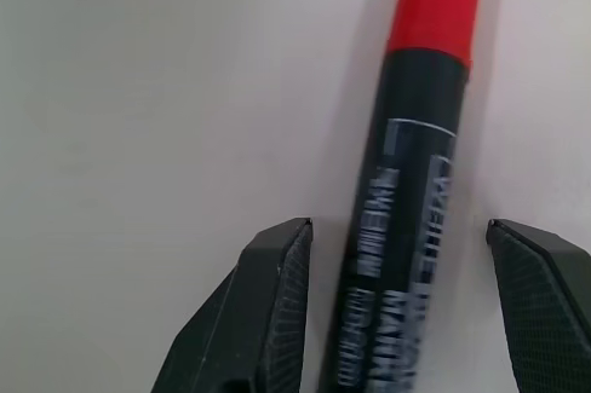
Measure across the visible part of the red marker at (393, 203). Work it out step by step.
True size ≈ 1.7 cm
Edge pixels: (356, 197), (445, 213)
Size in pixels = √((445 − 356)² + (213 − 197)²) = 90 px
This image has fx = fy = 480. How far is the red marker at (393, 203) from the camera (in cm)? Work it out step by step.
Distance from the camera = focal length × true size / size in pixels = 480 × 1.7 / 90 = 9.1 cm
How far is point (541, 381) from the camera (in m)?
0.072
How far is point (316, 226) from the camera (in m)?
0.101
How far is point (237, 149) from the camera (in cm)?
10.5
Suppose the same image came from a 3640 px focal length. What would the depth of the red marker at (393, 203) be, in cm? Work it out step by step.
Distance from the camera = focal length × true size / size in pixels = 3640 × 1.7 / 90 = 68.8 cm
